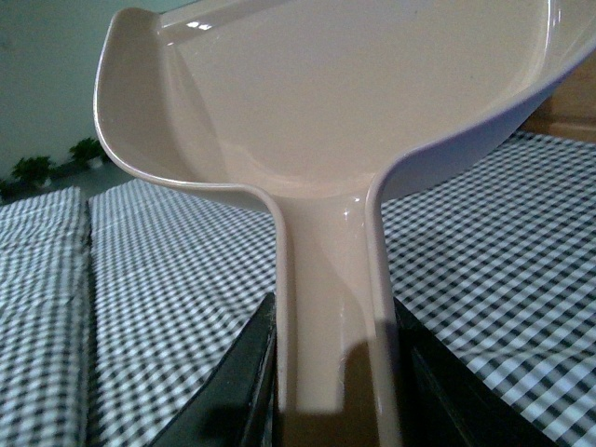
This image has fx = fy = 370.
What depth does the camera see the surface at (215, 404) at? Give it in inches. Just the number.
2.5

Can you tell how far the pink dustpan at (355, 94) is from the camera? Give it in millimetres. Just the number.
173

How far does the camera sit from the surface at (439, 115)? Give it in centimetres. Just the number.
16.0

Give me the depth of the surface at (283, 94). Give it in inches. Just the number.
7.3

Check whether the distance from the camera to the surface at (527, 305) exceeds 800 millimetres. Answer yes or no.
no

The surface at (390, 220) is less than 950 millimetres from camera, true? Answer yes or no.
yes

